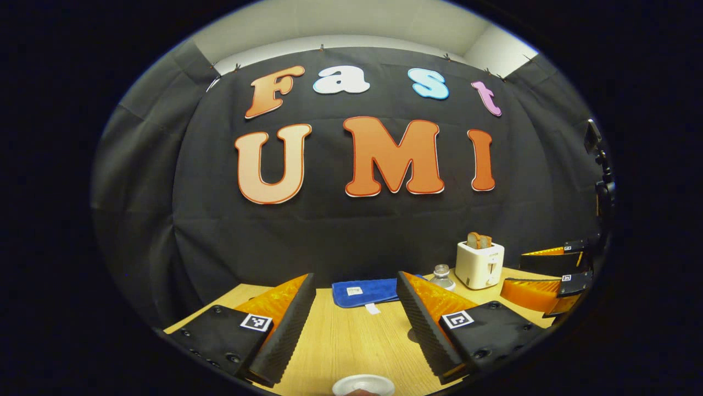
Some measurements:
What's the camera's distance to the spot at (236, 140)? Roughly is fine.
21 inches
Give me the depth of the spot at (388, 80). Roughly is fine.
23 inches
From where this photo was taken, how far away is the spot at (364, 247)? Roughly is fine.
23 inches
Distance of the spot at (323, 162) from camera < 29 inches?
Yes
Say the depth of the spot at (388, 135). Roughly is fine.
22 inches
I'm checking: the spot at (362, 85) further than 10 inches from the camera?
Yes
